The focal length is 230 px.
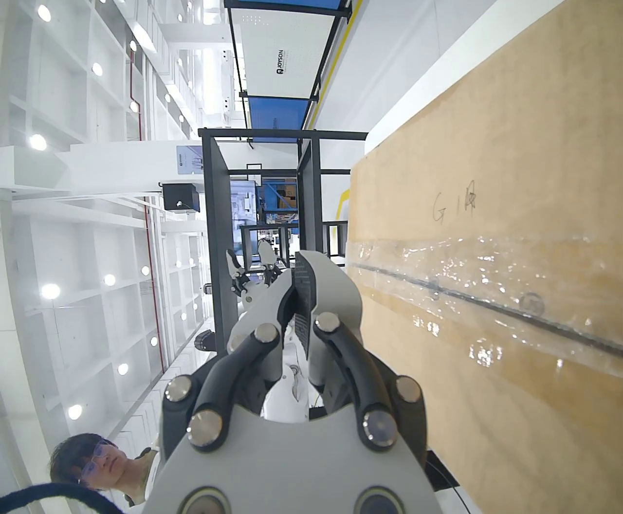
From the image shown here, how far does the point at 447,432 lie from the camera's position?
0.147 metres

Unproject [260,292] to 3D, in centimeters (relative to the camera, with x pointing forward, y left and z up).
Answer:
(42.0, 7.4, -5.8)

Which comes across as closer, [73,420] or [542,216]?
[542,216]

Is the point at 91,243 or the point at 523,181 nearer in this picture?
the point at 523,181

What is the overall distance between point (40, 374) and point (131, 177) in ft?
8.594

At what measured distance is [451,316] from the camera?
0.466ft

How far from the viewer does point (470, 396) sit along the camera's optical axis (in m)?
0.130

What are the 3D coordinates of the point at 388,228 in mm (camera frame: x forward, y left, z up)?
(206, -77, 28)

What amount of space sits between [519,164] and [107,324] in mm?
4983

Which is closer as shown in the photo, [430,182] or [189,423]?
[189,423]

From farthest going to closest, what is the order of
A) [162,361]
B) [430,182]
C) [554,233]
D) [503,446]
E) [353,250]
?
[162,361], [353,250], [430,182], [503,446], [554,233]

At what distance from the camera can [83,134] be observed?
320.1 centimetres

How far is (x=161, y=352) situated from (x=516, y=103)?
5946 mm

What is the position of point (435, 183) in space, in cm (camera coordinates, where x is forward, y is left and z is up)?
(14.5, -8.6, 5.0)

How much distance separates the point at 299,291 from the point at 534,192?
111 millimetres

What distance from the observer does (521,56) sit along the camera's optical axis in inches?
3.27

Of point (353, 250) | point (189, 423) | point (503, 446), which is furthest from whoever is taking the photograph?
point (353, 250)

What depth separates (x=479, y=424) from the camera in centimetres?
12.5

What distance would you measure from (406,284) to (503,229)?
0.289 ft

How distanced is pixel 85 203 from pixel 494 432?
481.5cm

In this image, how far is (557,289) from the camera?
85mm

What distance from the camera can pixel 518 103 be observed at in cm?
9.0

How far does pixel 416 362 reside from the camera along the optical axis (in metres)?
0.179
